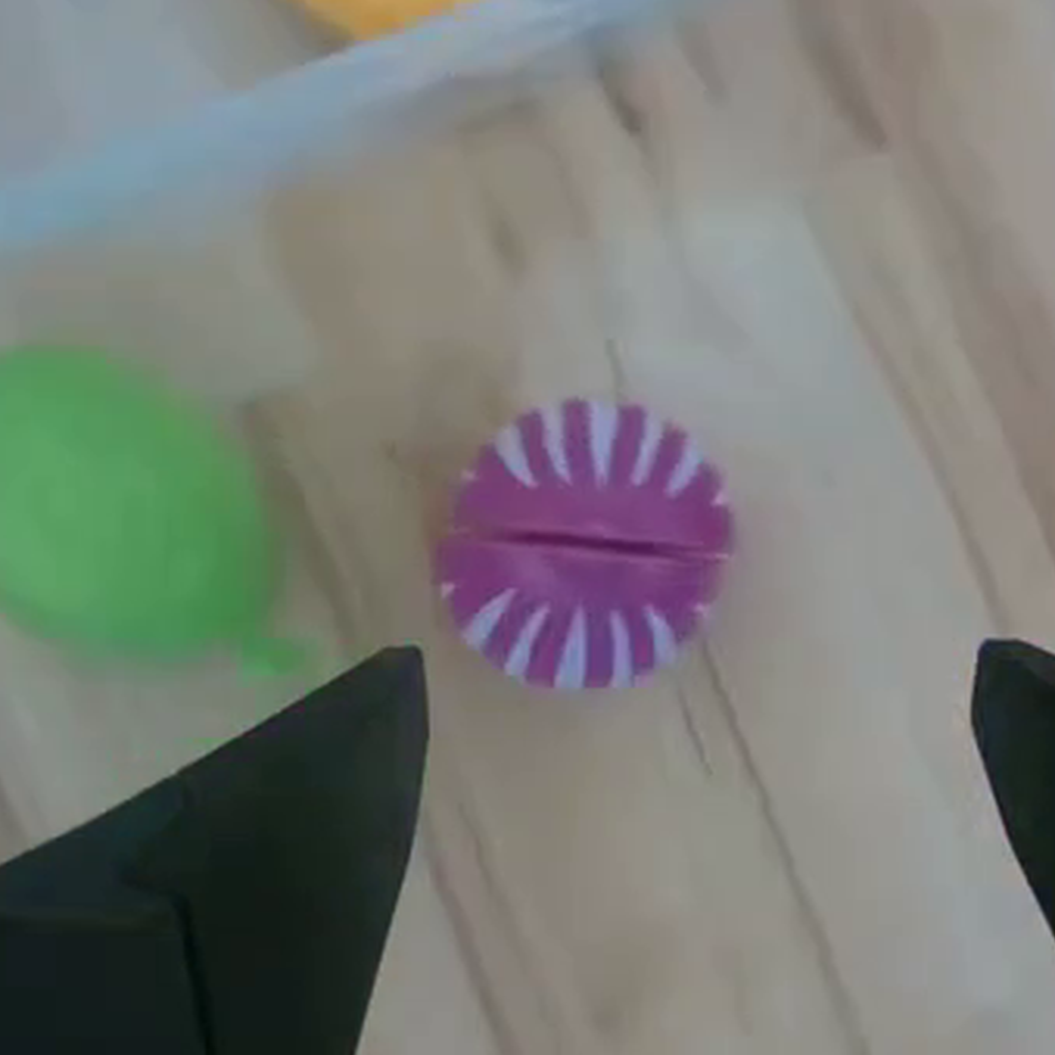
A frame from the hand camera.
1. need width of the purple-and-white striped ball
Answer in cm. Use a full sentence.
The purple-and-white striped ball has a width of 5.0 centimetres.
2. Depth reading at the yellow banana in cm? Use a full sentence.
From the lens, the yellow banana is about 18.8 centimetres away.
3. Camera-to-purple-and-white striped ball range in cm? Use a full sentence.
The purple-and-white striped ball lies at roughly 17.6 centimetres from the camera.
